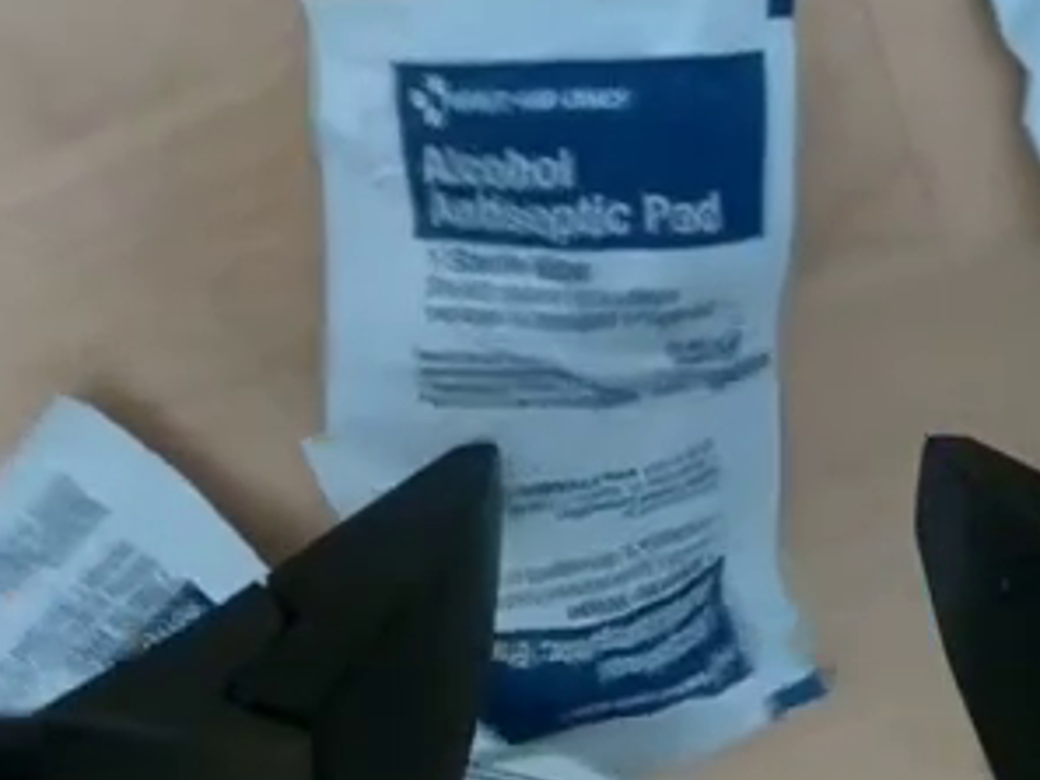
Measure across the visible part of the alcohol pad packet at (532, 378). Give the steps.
Real size ≈ 4.8 cm
Edges: (328, 386), (780, 370)
Apparent size = √((780 - 328)² + (386 - 370)²) = 452 px
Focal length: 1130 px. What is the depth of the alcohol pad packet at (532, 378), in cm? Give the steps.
Distance = focal length × real size / apparent size = 1130 × 4.8 / 452 = 12.0 cm
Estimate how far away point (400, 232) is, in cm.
11.4
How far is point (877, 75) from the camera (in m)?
0.113
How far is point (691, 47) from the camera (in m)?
0.109
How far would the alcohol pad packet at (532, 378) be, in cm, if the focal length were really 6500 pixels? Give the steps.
Distance = focal length × real size / apparent size = 6500 × 4.8 / 452 = 69.0 cm
